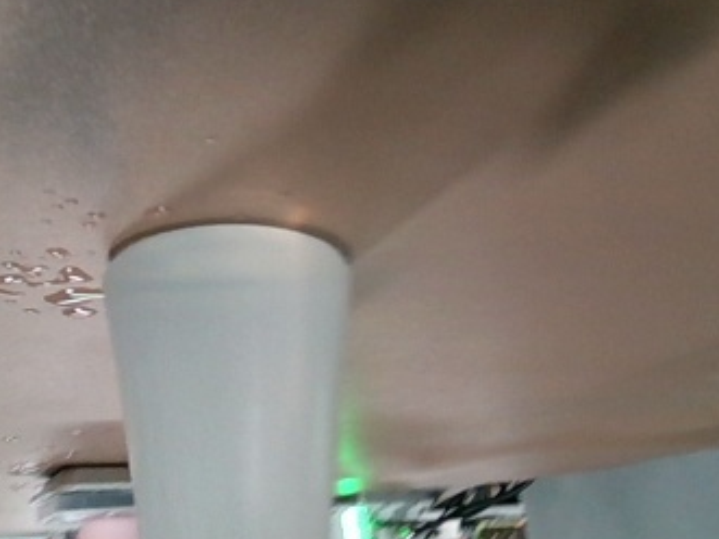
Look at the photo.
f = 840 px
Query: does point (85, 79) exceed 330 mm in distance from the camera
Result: no
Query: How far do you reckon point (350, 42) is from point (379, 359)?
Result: 25.9 cm
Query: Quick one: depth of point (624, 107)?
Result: 17.2 cm
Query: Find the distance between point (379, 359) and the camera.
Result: 38.9 cm
